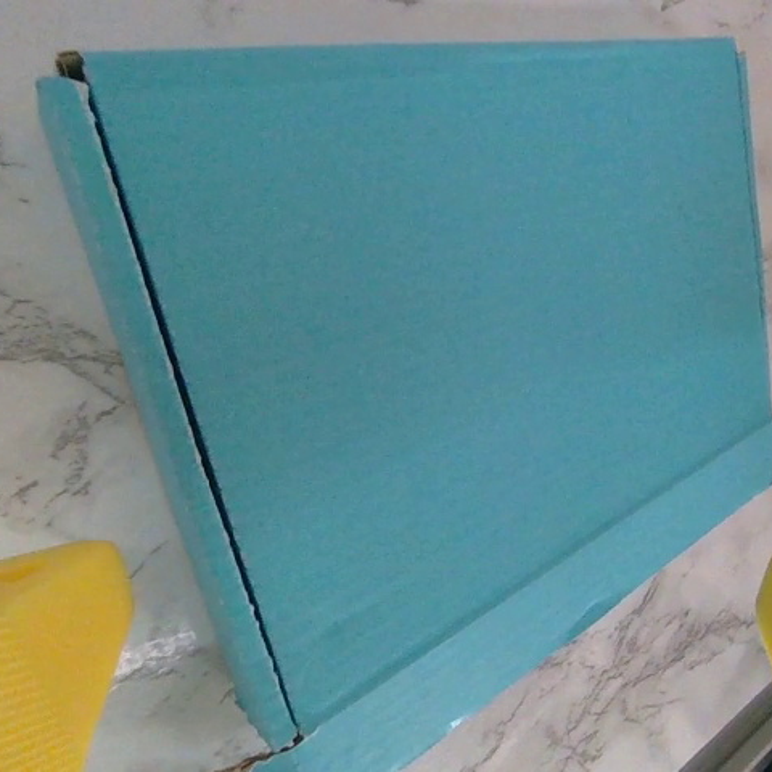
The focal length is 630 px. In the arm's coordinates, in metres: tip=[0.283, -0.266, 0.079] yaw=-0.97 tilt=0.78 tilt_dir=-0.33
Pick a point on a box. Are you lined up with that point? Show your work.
Box: pixel (425, 353)
Where the gripper would land, going straight down: (331, 520)
Gap right in the picture ≈ 0.023 m
Gap up in the picture ≈ 0.033 m
Picture right, in the arm's axes = (cos(yaw), sin(yaw)) = (cos(-0.97), sin(-0.97)) = (0.565, -0.825)
Picture up, in the arm's axes = (-sin(yaw), cos(yaw)) = (0.825, 0.565)
Move = gap right × picture right + gap up × picture up = 0.023 × (0.565, -0.825) + 0.033 × (0.825, 0.565) = (0.040, 0.000) m
New position = tip + move = (0.283, -0.266) + (0.040, 0.000) = (0.323, -0.266) m
Distance to move = √(0.040² + 0.000²) = 0.040 m
Lined up (within 0.02 m)? 0.040 ≥ 0.02, so no
